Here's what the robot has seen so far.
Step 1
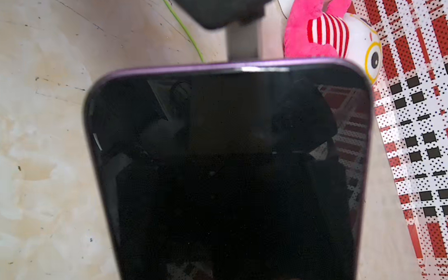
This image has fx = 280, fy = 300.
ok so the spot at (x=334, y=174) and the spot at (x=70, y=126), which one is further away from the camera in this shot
the spot at (x=70, y=126)

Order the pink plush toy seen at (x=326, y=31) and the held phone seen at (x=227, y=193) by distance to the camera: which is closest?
the held phone

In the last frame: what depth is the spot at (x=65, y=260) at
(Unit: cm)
~20.3 cm

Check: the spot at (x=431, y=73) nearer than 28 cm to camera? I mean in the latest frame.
no

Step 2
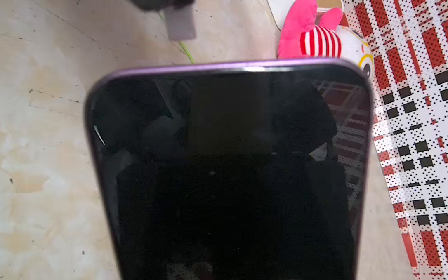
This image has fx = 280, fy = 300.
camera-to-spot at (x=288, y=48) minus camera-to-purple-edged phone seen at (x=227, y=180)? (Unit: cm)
~30.9 cm

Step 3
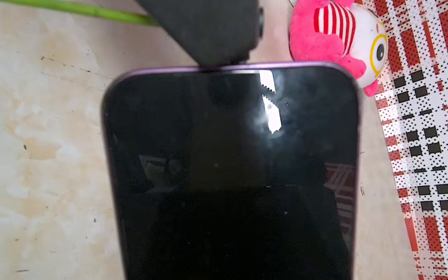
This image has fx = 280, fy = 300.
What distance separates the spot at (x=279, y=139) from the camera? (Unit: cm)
~7.6 cm

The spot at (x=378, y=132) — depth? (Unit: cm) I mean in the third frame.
~55.1 cm

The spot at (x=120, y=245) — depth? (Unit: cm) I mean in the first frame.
~8.2 cm

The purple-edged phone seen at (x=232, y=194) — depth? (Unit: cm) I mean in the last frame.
~7.9 cm

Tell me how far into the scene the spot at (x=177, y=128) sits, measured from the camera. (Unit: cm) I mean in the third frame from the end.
~7.6 cm

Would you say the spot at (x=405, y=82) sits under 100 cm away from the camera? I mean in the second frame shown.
yes

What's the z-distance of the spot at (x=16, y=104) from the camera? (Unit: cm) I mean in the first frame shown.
~21.0 cm

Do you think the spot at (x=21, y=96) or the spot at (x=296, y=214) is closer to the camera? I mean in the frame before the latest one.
the spot at (x=296, y=214)

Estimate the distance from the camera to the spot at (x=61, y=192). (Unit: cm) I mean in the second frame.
~21.6 cm

